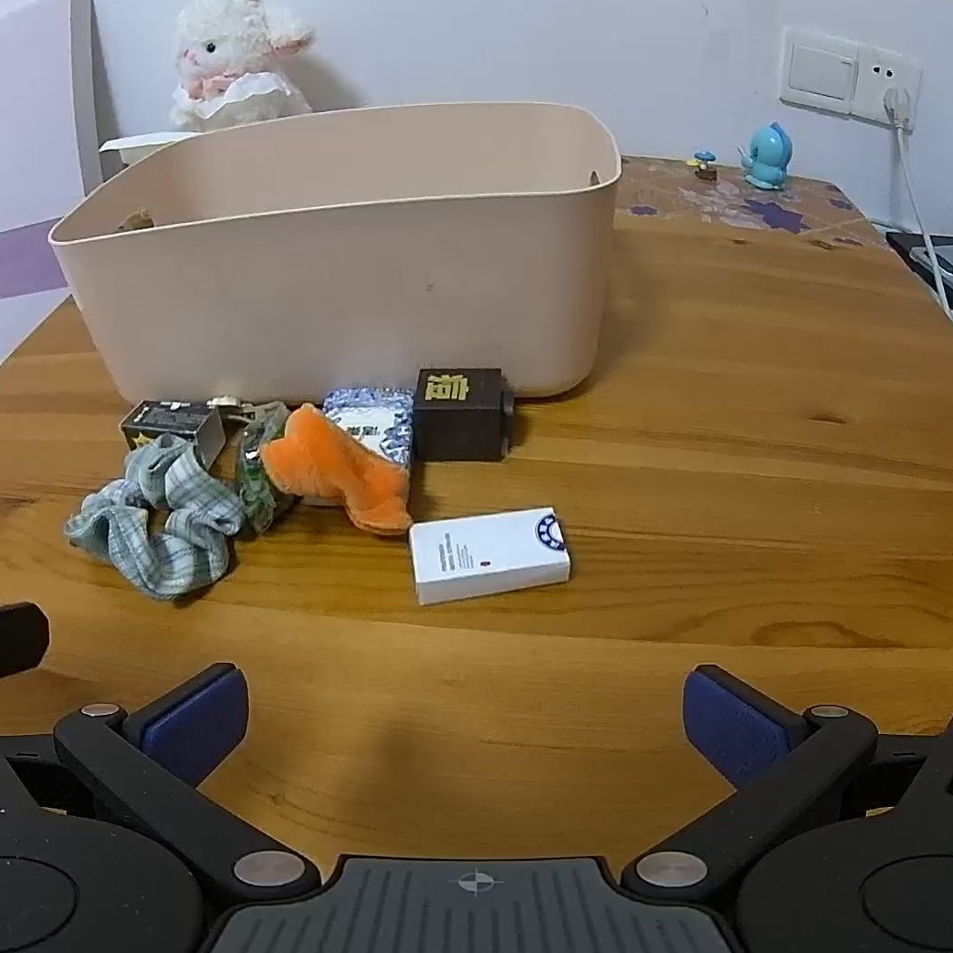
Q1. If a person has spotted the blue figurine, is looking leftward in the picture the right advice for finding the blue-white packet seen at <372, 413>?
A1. yes

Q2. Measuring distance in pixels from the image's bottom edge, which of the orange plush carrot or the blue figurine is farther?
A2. the blue figurine

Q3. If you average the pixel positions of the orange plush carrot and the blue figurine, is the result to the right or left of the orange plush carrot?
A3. right

